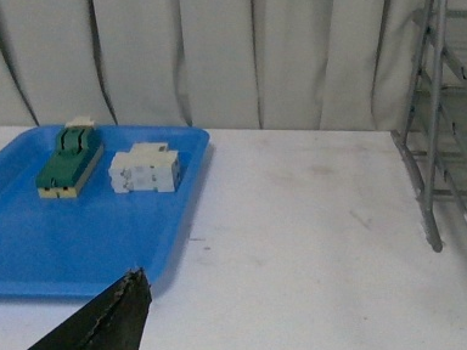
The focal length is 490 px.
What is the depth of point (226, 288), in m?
0.463
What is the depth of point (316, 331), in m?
0.424
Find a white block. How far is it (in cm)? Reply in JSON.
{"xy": [145, 169], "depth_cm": 58.4}
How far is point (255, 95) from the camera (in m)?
0.714
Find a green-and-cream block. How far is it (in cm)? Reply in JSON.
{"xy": [69, 162], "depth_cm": 60.4}
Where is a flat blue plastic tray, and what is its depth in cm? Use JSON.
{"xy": [16, 242], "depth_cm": 51.4}
